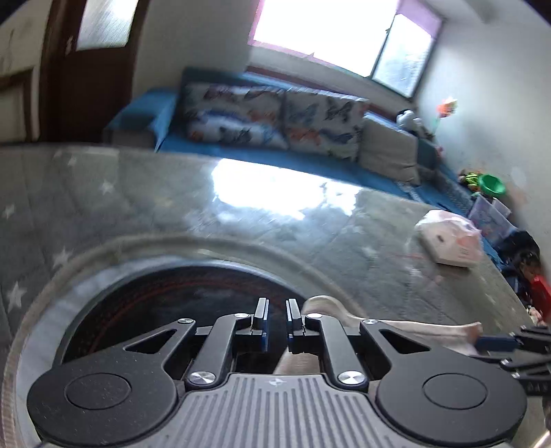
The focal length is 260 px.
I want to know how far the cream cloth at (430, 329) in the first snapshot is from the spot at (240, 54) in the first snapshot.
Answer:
The distance separating the cream cloth at (430, 329) in the first snapshot and the spot at (240, 54) in the first snapshot is roughly 185.4 centimetres.
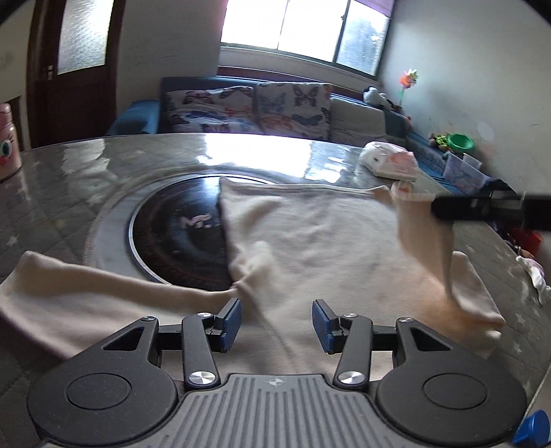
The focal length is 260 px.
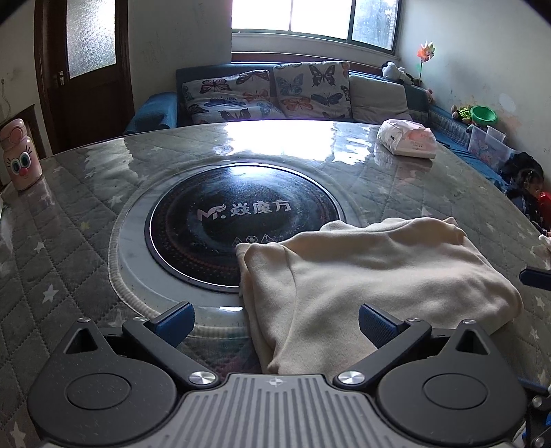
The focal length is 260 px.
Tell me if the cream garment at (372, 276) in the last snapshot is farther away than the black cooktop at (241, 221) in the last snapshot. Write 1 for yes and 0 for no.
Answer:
0
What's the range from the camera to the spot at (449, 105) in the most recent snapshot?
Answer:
The spot at (449, 105) in the most recent snapshot is at a depth of 188.2 centimetres.
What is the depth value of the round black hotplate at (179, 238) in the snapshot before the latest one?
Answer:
The image puts the round black hotplate at (179, 238) in the snapshot before the latest one at a depth of 25.8 centimetres.
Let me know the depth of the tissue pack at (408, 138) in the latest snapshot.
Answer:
The tissue pack at (408, 138) in the latest snapshot is at a depth of 45.7 centimetres.
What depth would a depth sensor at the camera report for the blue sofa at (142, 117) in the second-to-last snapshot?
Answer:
The image puts the blue sofa at (142, 117) in the second-to-last snapshot at a depth of 103.9 centimetres.
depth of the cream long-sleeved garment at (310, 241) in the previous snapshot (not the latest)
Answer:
Measured from the camera, the cream long-sleeved garment at (310, 241) in the previous snapshot (not the latest) is 28.7 centimetres away.
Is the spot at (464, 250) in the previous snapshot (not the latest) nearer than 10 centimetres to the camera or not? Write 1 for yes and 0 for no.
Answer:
0
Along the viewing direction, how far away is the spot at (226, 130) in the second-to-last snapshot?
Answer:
By my estimate, the spot at (226, 130) in the second-to-last snapshot is 147.4 centimetres from the camera.
